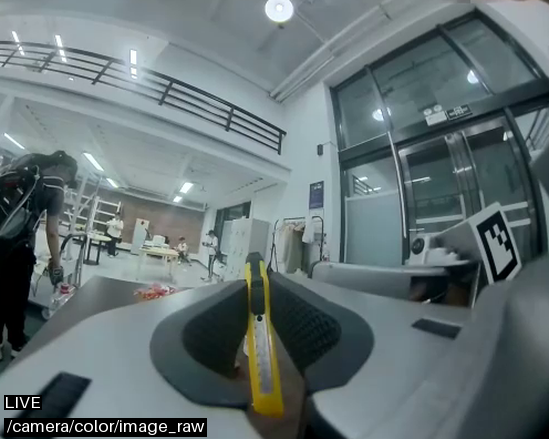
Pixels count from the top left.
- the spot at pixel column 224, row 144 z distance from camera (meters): 2.45
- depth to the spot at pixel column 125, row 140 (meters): 2.17
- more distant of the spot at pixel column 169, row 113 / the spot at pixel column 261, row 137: spot at pixel column 261, row 137
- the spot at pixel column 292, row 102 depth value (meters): 3.50
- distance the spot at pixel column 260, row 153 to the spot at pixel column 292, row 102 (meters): 1.94
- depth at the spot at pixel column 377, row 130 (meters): 2.31
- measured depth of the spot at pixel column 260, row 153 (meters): 2.82
